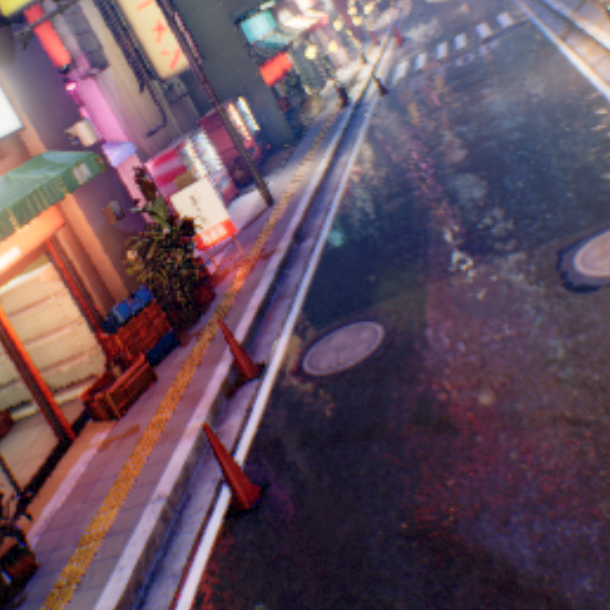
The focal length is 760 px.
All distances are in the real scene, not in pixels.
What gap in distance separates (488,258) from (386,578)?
15.9ft

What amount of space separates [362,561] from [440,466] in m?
1.05

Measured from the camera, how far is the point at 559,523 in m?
5.80

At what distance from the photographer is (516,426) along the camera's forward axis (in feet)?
22.5

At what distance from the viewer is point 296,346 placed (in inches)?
403

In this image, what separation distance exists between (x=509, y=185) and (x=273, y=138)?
43.2 feet

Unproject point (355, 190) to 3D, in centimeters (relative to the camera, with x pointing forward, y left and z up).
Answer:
(1559, -98, 240)

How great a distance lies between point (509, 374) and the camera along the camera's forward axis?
7.54 meters

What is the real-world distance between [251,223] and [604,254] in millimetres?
8904

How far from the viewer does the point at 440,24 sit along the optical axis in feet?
109

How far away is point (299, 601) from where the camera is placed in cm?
624

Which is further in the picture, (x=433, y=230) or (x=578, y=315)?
(x=433, y=230)

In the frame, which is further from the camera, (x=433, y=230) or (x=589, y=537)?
(x=433, y=230)

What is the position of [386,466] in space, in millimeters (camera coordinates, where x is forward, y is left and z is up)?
(7180, -633, -1306)

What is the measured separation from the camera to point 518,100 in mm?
15696

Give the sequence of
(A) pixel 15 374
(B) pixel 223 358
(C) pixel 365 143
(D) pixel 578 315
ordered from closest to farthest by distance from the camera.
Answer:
1. (D) pixel 578 315
2. (B) pixel 223 358
3. (A) pixel 15 374
4. (C) pixel 365 143

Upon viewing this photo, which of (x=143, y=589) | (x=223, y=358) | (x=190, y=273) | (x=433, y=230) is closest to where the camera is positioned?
(x=143, y=589)

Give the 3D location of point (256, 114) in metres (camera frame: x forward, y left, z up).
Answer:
(23.49, 1.54, 6.08)

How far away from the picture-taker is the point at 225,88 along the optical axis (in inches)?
915

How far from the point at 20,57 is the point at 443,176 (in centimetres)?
754

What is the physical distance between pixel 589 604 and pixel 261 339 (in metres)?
6.32

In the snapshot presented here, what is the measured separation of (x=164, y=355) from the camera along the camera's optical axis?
11.5 m

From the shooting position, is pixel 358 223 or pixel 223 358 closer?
pixel 223 358
